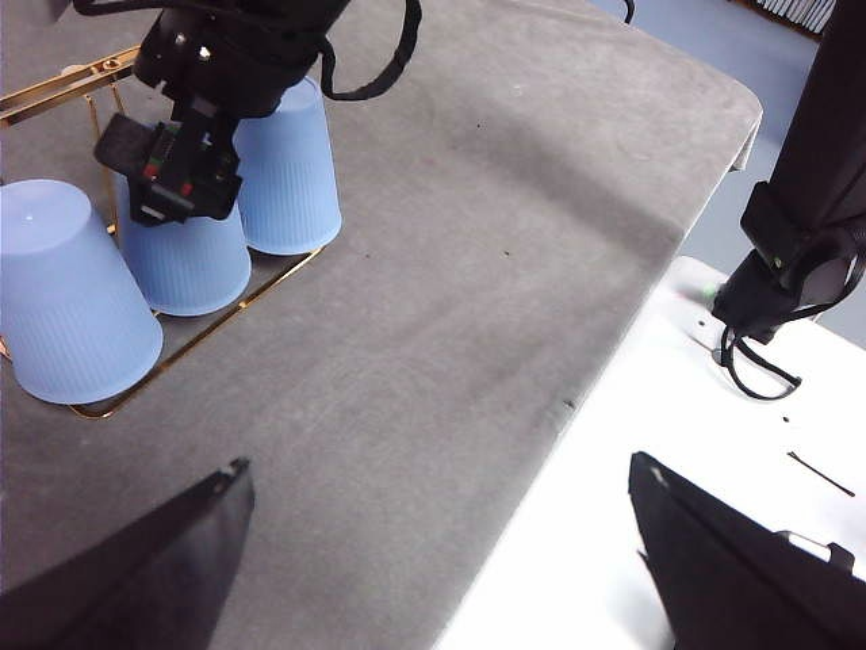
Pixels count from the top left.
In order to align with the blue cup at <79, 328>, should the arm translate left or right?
My answer: left.
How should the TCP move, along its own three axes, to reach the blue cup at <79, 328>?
Go 19.4 cm left, 4.5 cm down and 20.1 cm forward.
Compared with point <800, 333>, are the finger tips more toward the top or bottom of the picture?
The finger tips are nearer the bottom of the picture than point <800, 333>.
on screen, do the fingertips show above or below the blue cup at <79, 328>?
The fingertips appear below the blue cup at <79, 328> in the 2D image.
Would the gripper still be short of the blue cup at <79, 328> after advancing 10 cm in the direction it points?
yes
